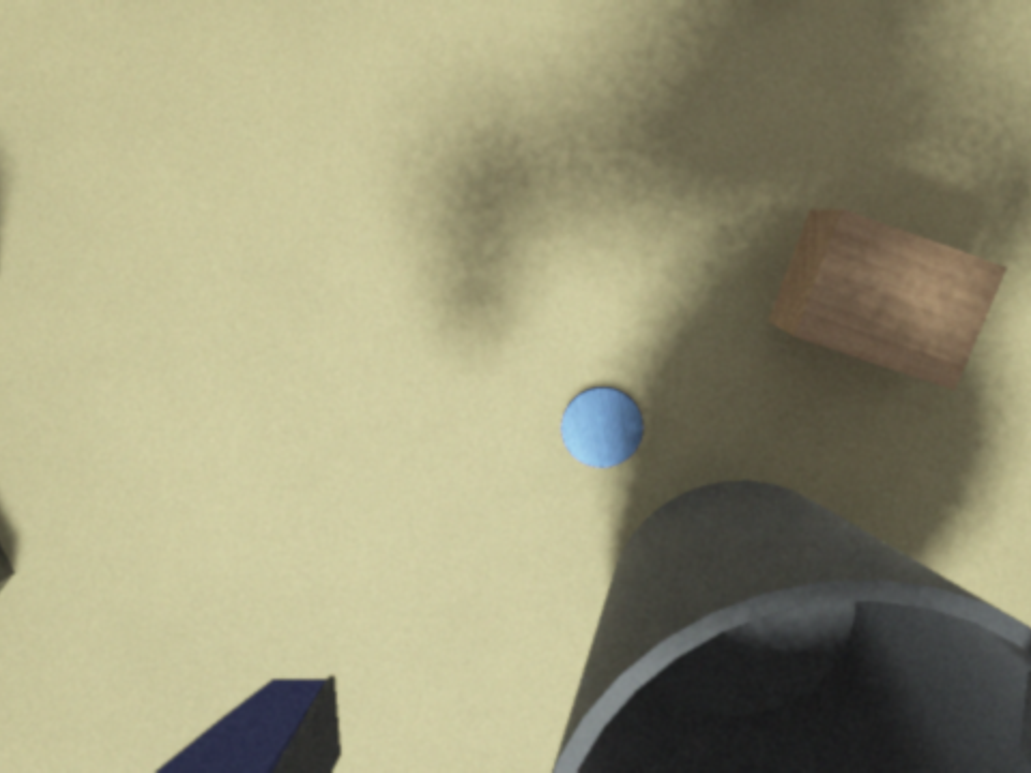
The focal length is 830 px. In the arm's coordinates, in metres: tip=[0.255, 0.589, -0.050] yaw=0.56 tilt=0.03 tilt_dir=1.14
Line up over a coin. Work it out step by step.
Coin: at (602, 426)
Spot straight below the gripper: (658, 589)
Offset right in the image ≈ -0.009 m
Offset up in the image ≈ 0.019 m
Image right, in the arm's axes = (cos(yaw), sin(yaw)) = (cos(0.56), sin(0.56)) = (0.847, 0.531)
Image up, in the arm's axes = (-sin(yaw), cos(yaw)) = (-0.531, 0.847)
Move = offset right × image right + offset up × image up = -0.009 × (0.847, 0.531) + 0.019 × (-0.531, 0.847) = (-0.018, 0.011) m
Goal = tip + move = (0.255, 0.589) + (-0.018, 0.011) = (0.237, 0.600) m
Length of the move = √((-0.018)² + 0.011²) = 0.021 m
Lined up before moving (within 0.02 m)? 0.021 ≥ 0.02, so no
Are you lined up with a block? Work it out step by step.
Block: at (886, 295)
Spot straight below the gripper: (658, 589)
Offset right in the image ≈ 0.046 m
Offset up in the image ≈ 0.050 m
Image right, in the arm's axes = (cos(yaw), sin(yaw)) = (cos(0.56), sin(0.56)) = (0.847, 0.531)
Image up, in the arm's axes = (-sin(yaw), cos(yaw)) = (-0.531, 0.847)
Move = offset right × image right + offset up × image up = 0.046 × (0.847, 0.531) + 0.050 × (-0.531, 0.847) = (0.012, 0.067) m
Goal = tip + move = (0.255, 0.589) + (0.012, 0.067) = (0.267, 0.656) m
Length of the move = √(0.012² + 0.067²) = 0.068 m
Lined up (within 0.02 m)? 0.068 ≥ 0.02, so no
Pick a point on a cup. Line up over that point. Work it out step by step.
Cup: at (797, 662)
Spot straight below the gripper: (658, 589)
Offset right in the image ≈ 0.037 m
Offset up in the image ≈ -0.039 m
Image right, in the arm's axes = (cos(yaw), sin(yaw)) = (cos(0.56), sin(0.56)) = (0.847, 0.531)
Image up, in the arm's axes = (-sin(yaw), cos(yaw)) = (-0.531, 0.847)
Move = offset right × image right + offset up × image up = 0.037 × (0.847, 0.531) + (-0.039) × (-0.531, 0.847) = (0.052, -0.013) m
Goal = tip + move = (0.255, 0.589) + (0.052, -0.013) = (0.307, 0.576) m
Length of the move = √(0.052² + (-0.013)²) = 0.054 m
Lined up before moving (within 0.02 m)? 0.054 ≥ 0.02, so no
